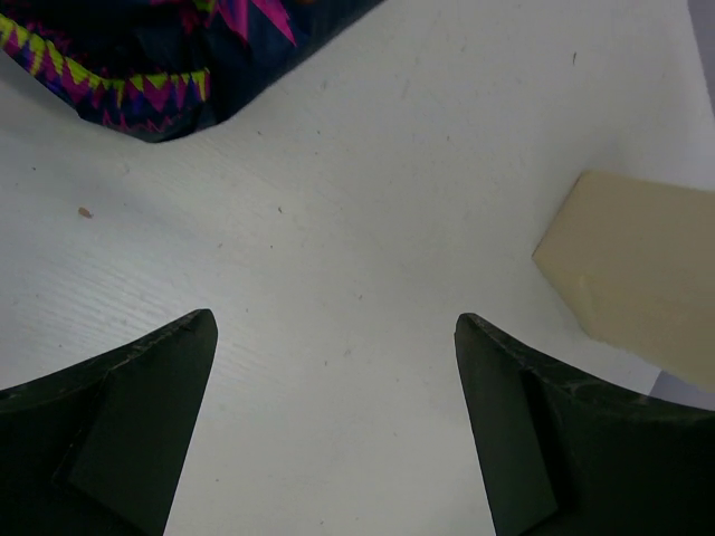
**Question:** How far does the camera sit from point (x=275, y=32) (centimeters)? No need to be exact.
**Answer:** Looks like 20 cm.

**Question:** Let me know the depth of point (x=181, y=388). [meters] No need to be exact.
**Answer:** About 0.12 m.

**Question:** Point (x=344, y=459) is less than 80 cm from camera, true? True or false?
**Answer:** true

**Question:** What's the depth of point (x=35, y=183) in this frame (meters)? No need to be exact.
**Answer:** Somewhere near 0.20 m.

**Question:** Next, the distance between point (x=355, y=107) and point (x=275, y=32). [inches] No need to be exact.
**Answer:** approx 4 in

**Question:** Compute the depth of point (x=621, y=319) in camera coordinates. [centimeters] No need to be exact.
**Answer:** Its depth is about 43 cm.

